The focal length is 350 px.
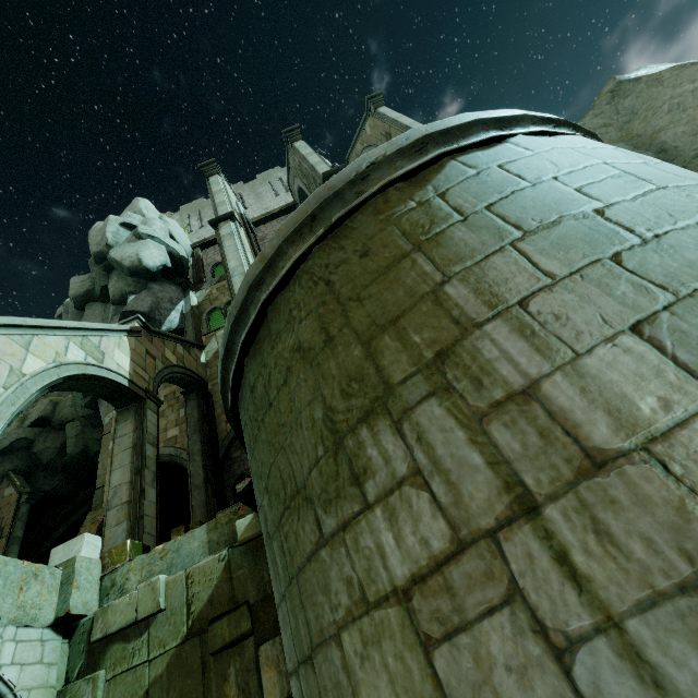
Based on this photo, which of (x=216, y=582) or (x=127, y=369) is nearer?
(x=216, y=582)

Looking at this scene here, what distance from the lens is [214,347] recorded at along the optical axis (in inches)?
647

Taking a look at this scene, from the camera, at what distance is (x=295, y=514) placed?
2.23 m

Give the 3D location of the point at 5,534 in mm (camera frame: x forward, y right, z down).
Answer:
(18594, -18274, 9907)

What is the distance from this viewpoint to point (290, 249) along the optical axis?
3.01m

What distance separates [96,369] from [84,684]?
5939 millimetres

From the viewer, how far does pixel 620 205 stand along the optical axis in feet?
6.47

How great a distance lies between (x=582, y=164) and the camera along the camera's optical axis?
2.36 m

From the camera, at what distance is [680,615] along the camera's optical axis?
39.9 inches

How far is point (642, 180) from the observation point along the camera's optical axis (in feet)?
7.04

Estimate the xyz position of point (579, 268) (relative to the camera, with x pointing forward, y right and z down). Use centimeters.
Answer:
(174, 115, -40)

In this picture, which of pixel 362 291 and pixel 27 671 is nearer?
pixel 362 291

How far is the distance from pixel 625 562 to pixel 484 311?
112cm

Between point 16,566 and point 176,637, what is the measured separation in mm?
2378

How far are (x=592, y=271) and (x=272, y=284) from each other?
232 cm

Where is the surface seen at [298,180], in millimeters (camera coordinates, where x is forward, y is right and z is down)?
(18469, -2684, -8917)

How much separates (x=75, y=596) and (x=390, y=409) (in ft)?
20.7

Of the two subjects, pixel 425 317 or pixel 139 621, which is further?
pixel 139 621

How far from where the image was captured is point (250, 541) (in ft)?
17.6

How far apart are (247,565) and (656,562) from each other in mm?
5392

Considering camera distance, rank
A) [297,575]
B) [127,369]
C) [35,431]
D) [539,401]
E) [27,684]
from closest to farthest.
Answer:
[539,401] < [297,575] < [27,684] < [127,369] < [35,431]

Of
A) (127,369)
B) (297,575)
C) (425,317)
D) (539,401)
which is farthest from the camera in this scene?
(127,369)

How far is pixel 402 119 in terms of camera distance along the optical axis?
1517 centimetres
